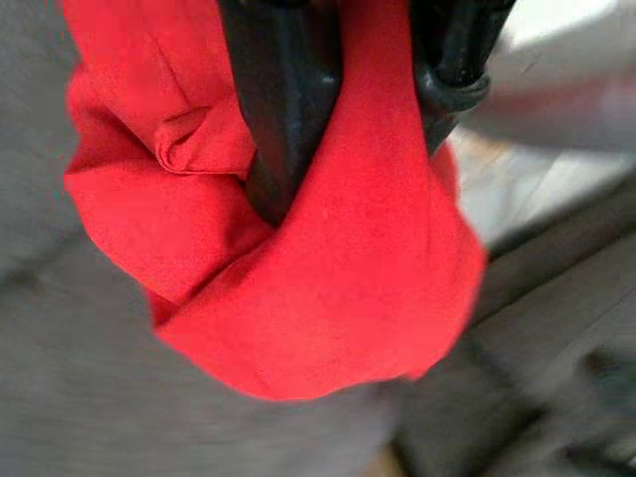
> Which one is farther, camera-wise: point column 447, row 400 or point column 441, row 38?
point column 447, row 400
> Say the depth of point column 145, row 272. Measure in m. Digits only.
0.095
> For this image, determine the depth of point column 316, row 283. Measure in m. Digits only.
0.064
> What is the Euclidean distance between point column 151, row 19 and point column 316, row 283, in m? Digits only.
0.080
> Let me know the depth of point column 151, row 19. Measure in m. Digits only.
0.096
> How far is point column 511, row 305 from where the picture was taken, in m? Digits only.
0.905
